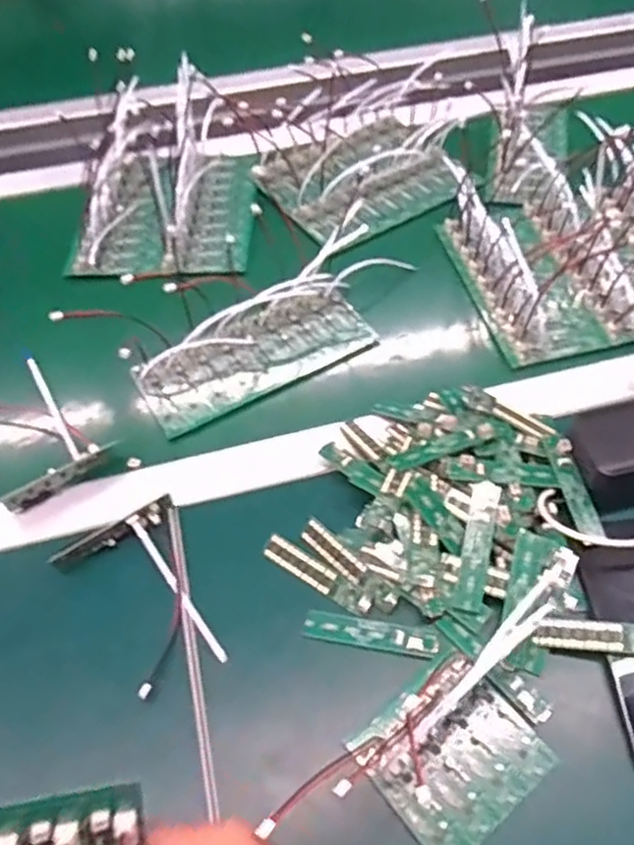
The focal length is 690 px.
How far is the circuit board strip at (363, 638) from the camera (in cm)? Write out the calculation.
Edges: (303, 624), (442, 644)
Real size ≈ 9.0 cm
Size in pixels = √((442 − 303)² + (644 − 624)²) = 140 px
Distance = focal length × real size ÷ size in pixels = 690 × 9.0 ÷ 140 = 44.4 cm
